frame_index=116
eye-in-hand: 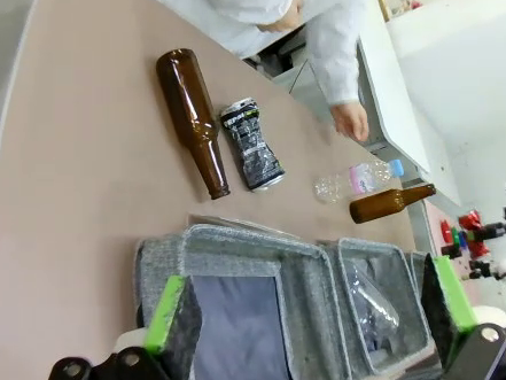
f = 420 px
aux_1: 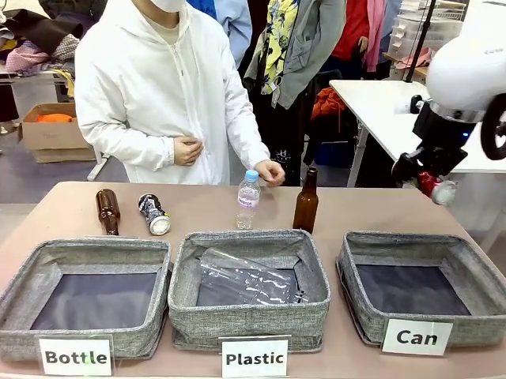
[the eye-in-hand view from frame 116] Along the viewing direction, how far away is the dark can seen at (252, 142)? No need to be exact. It's roughly 592 mm from the lens.
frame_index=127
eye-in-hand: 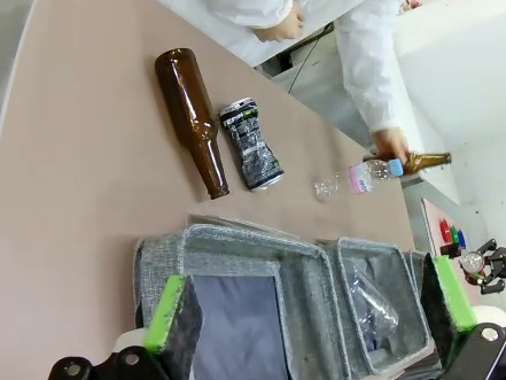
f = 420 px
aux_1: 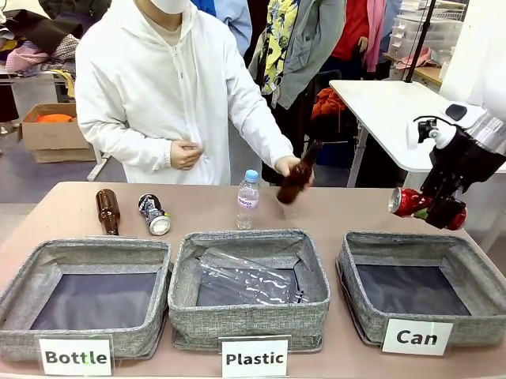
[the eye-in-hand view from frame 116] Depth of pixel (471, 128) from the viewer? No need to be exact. The depth is 2959 mm.
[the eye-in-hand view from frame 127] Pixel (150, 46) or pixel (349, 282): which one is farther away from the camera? Pixel (349, 282) sits farther back.
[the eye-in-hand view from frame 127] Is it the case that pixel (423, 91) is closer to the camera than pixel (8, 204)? No.
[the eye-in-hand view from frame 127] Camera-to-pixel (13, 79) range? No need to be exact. About 353 mm from the camera.
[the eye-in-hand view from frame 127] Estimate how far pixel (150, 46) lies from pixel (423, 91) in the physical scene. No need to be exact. They're about 2519 mm apart.
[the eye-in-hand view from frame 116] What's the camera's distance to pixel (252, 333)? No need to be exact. 518 mm or so.
